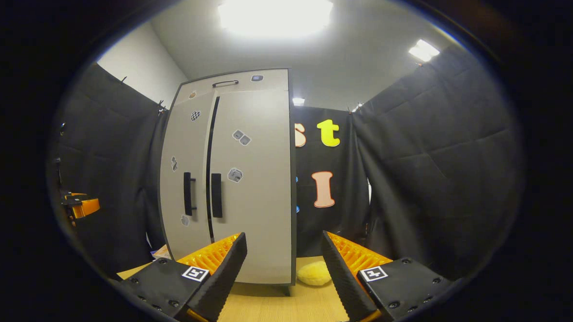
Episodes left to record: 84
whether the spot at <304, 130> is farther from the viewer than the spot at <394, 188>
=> Yes
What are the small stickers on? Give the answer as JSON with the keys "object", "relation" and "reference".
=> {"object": "small stickers", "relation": "on", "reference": "doors of the white cabinet"}
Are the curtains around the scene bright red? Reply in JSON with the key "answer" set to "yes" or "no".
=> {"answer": "no"}
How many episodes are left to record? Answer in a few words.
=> 84 episodes
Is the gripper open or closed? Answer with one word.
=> Open
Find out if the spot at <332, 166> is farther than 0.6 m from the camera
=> Yes
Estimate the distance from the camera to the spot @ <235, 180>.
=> 0.399 m
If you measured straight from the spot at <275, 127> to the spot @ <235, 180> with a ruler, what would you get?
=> 0.213 m
